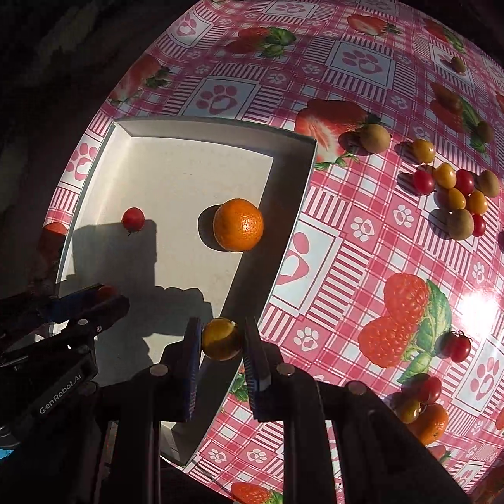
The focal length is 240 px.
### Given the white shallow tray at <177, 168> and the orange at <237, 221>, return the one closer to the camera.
For the white shallow tray at <177, 168> versus the orange at <237, 221>, closer to the camera is the orange.

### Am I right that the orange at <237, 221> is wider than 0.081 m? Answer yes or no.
No

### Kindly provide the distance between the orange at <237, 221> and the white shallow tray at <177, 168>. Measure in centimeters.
The distance from the orange at <237, 221> to the white shallow tray at <177, 168> is 10.1 cm.

